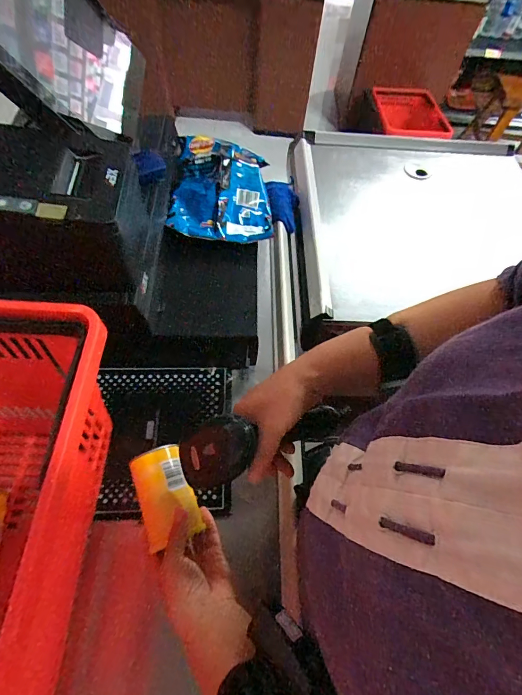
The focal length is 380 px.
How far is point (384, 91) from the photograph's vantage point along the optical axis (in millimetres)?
1953

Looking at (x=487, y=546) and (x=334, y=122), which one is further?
(x=334, y=122)

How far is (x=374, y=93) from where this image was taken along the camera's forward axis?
6.448ft

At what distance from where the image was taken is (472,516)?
0.159 meters

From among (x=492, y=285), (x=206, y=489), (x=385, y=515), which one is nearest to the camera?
(x=385, y=515)

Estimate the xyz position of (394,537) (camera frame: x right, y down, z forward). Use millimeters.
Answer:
(68, 97, 193)

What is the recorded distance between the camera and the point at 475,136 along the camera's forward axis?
2040mm

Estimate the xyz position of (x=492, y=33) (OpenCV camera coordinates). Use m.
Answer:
(1.096, -1.493, 1.792)

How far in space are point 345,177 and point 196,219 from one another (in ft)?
1.925

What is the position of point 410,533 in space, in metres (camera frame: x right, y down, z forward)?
(0.073, 0.092, 0.185)

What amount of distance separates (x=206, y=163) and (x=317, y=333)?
0.353m

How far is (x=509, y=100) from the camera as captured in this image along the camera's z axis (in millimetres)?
1860

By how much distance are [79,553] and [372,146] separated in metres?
1.032

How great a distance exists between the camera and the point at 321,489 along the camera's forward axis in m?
0.310

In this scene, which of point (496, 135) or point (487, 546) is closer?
point (487, 546)

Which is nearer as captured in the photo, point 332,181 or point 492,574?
point 492,574

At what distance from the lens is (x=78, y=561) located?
1.592 feet

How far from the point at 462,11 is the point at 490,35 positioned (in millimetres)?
208

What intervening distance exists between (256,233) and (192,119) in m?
2.065

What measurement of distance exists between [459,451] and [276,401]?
226mm

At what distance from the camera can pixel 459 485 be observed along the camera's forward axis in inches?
6.73

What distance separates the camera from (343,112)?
2209 mm

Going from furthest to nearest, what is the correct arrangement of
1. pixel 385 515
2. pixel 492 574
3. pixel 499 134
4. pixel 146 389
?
1. pixel 499 134
2. pixel 146 389
3. pixel 385 515
4. pixel 492 574
